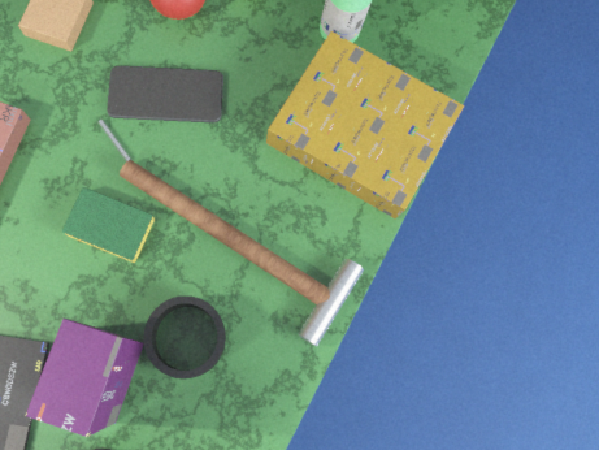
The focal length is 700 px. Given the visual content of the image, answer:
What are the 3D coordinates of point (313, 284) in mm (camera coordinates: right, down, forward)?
(17, 72, 854)

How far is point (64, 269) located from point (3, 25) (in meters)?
0.347

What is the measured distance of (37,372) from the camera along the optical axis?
0.817 m

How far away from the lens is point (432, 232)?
5.044ft

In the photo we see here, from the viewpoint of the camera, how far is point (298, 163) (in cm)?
90.8

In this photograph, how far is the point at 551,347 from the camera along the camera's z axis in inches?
59.49

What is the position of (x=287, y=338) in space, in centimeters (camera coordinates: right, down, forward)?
(-1.5, 13.9, 86.2)

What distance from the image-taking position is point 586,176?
5.233ft

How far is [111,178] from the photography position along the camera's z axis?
34.70 inches

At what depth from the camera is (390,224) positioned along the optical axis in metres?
0.903

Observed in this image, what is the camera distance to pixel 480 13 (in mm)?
974

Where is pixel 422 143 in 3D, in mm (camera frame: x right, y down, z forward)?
(152, -101, 868)

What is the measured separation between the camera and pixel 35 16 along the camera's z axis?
34.79 inches

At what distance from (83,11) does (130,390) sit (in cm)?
49.5
